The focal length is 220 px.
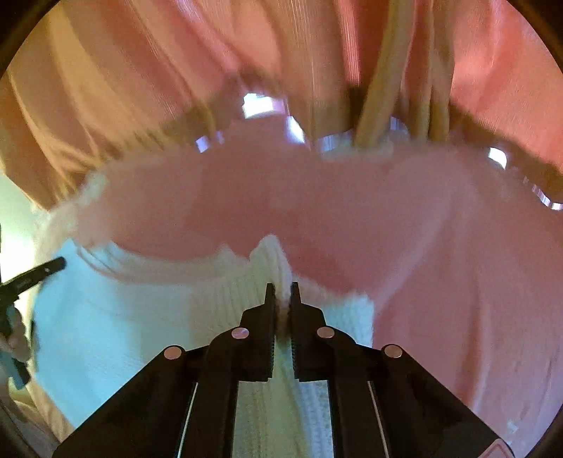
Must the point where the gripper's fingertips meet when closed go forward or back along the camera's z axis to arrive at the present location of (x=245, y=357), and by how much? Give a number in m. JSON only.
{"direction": "back", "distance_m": 0.059}

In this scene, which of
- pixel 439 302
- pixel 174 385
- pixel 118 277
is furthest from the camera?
pixel 118 277

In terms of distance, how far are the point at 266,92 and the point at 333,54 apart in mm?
194

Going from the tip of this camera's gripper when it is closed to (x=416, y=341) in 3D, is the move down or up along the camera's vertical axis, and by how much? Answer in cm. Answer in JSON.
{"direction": "down", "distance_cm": 6.3}

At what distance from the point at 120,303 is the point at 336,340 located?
243 millimetres

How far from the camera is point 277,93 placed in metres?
0.332

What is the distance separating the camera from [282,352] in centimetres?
11.0

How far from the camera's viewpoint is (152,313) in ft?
0.592

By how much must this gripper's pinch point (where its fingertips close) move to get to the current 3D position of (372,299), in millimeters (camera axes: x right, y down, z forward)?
(85, 24, 60)

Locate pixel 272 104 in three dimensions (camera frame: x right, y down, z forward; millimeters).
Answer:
(-19, -257, 366)

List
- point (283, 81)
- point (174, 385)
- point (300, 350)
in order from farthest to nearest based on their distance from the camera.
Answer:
point (283, 81), point (300, 350), point (174, 385)

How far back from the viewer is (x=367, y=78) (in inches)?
8.21

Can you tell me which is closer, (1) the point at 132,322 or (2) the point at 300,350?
(2) the point at 300,350

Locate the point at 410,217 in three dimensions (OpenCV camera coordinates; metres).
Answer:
(0.153, -0.023, 0.226)

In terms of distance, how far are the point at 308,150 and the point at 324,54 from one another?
0.160m

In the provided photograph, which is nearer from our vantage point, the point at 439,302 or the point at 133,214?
the point at 439,302

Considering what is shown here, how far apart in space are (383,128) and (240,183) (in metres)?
0.221

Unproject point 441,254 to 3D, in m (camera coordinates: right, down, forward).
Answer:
(0.178, 0.021, 0.195)

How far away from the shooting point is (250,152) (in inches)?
13.42

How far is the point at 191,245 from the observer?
0.265m

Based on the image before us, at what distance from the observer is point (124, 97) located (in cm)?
23.6

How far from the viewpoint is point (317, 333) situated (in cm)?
7.9

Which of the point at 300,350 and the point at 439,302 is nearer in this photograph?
the point at 300,350

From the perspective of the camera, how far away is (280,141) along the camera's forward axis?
0.342m

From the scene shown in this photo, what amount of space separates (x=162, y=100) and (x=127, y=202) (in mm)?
211

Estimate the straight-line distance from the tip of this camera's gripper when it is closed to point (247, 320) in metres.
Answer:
0.042

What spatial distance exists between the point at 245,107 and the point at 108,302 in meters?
0.379
